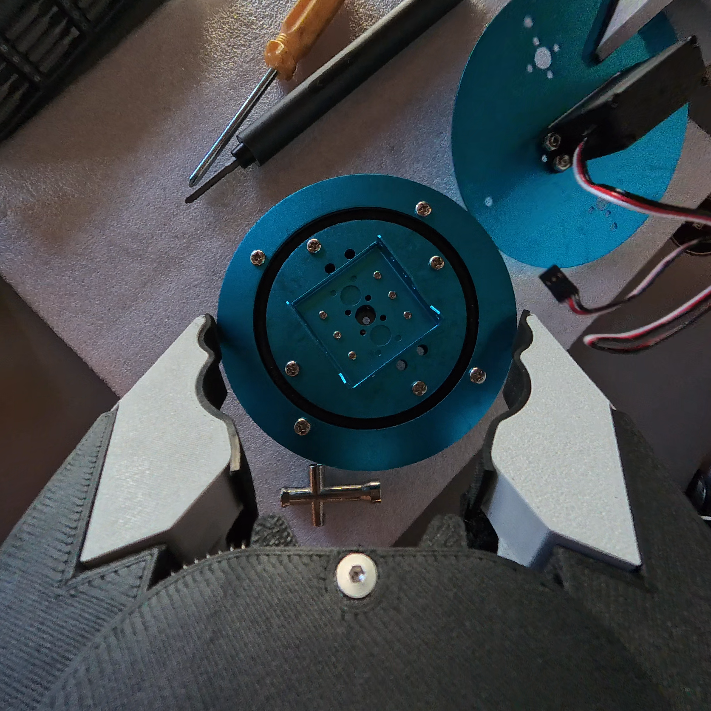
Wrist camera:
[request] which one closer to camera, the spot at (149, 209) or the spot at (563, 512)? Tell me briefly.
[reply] the spot at (563, 512)
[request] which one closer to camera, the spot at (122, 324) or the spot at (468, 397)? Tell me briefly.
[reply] the spot at (468, 397)
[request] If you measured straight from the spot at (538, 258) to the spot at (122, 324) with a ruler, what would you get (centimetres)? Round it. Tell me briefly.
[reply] roughly 21 cm
